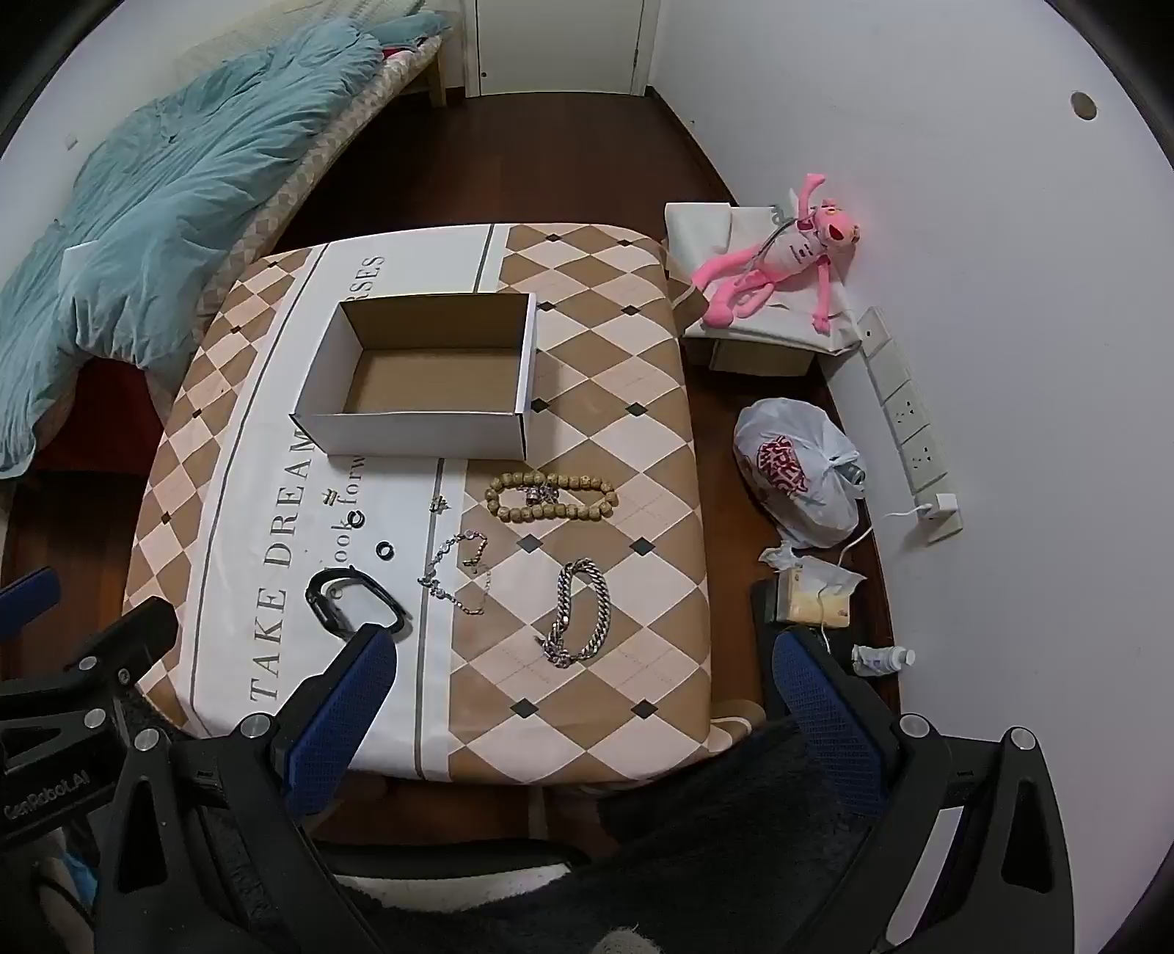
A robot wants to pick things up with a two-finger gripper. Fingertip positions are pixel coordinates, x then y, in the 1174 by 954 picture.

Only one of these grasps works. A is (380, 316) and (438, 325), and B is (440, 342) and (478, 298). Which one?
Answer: B

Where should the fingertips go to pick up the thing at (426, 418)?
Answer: [[404, 465], [415, 407]]

